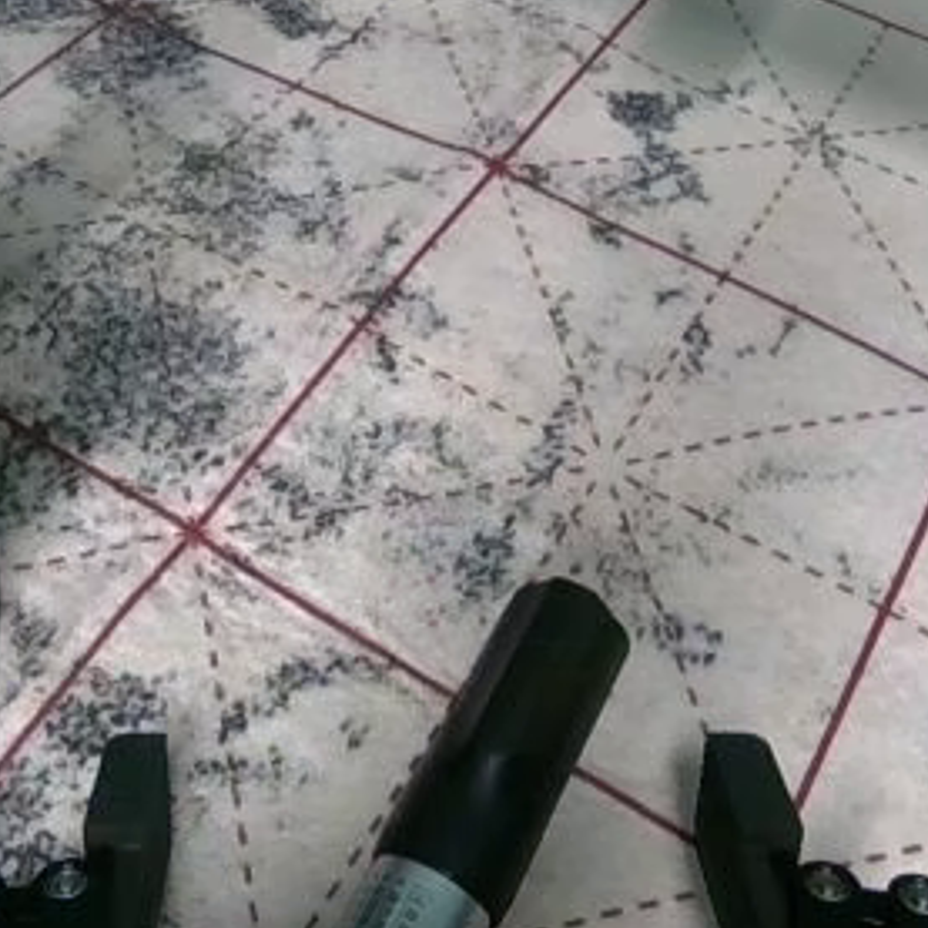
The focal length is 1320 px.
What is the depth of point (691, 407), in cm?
23.1
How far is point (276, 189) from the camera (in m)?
0.261
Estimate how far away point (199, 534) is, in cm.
21.3
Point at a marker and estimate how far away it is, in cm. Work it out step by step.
Pixel: (460, 842)
Edge pixels: (404, 805), (527, 866)
Span in the image = sqrt((527 - 404)**2 + (866 - 805)**2) = 137 px
Physical span ~ 1.8 cm
Distance from the camera = focal length * physical span / span in the image = 1320 * 1.8 / 137 = 17.3 cm
